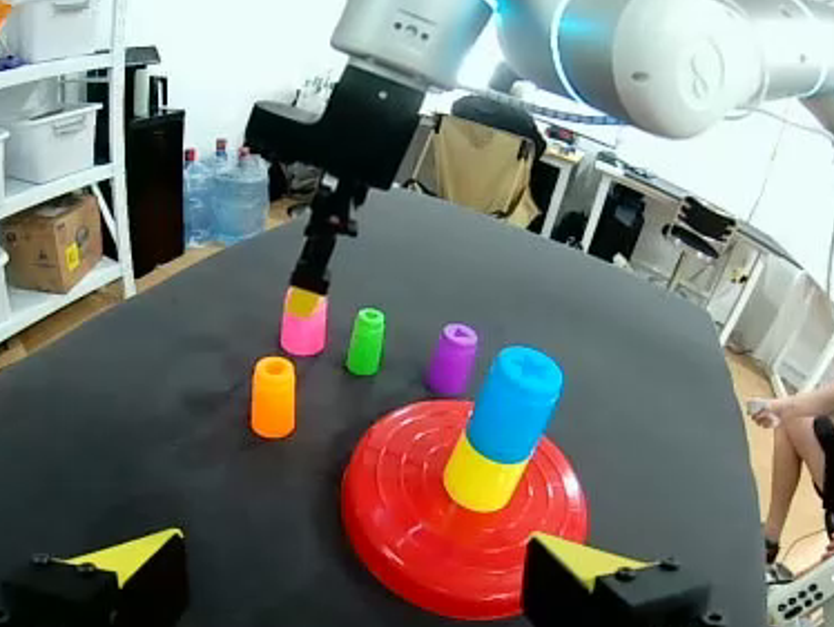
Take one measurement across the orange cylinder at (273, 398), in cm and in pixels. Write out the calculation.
True size ≈ 5.9 cm
Edges: (273, 358), (273, 438)
Size in pixels = 438 − 358 = 80 px
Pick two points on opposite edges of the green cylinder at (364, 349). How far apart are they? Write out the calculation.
True size ≈ 5.5 cm
Edges: (361, 372), (372, 309)
Size in pixels = √((372 − 361)² + (372 − 309)²) = 64 px
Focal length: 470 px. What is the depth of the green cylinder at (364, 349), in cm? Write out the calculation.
Depth = focal length × true size ÷ size in pixels = 470 × 5.5 ÷ 64 = 40.4 cm
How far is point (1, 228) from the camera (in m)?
1.223
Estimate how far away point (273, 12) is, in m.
2.119
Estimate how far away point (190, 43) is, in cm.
182.4
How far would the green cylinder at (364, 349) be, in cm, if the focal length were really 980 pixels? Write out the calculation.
Depth = focal length × true size ÷ size in pixels = 980 × 5.5 ÷ 64 = 84.2 cm
